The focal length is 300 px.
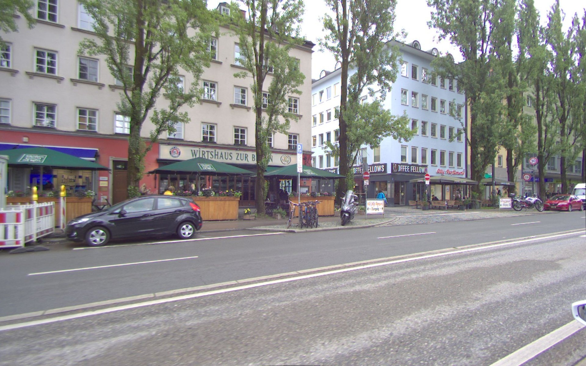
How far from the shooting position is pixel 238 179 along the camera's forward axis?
26517 mm

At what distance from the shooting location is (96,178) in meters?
18.2

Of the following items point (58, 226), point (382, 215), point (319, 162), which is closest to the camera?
point (58, 226)

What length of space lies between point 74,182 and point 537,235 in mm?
23614

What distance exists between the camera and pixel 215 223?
14.9 meters

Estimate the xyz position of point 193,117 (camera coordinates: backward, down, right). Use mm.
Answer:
(-21117, -4571, -7131)

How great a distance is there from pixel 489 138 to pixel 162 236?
26471 mm

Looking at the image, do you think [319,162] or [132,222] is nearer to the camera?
[132,222]

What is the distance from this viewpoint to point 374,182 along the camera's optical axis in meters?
33.4

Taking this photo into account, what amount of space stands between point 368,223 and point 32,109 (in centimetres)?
1926

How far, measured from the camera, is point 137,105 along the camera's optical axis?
13.2m

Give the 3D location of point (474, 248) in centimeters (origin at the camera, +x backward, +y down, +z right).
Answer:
(-700, 142, 417)

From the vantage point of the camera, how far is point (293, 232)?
1155cm

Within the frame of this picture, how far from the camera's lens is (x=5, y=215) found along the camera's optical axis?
305 inches

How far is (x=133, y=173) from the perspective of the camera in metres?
13.8

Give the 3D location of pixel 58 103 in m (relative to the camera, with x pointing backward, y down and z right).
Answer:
(-17.28, -4.51, -13.63)

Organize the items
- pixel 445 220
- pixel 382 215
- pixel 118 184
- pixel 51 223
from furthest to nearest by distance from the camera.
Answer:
1. pixel 118 184
2. pixel 382 215
3. pixel 445 220
4. pixel 51 223

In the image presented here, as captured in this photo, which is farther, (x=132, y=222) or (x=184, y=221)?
(x=184, y=221)

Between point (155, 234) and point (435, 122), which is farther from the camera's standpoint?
point (435, 122)

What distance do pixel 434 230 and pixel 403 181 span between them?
73.2 ft

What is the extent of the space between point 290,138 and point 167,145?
9.74m

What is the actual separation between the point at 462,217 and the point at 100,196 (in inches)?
851

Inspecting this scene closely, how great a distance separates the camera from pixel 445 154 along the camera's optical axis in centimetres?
3611
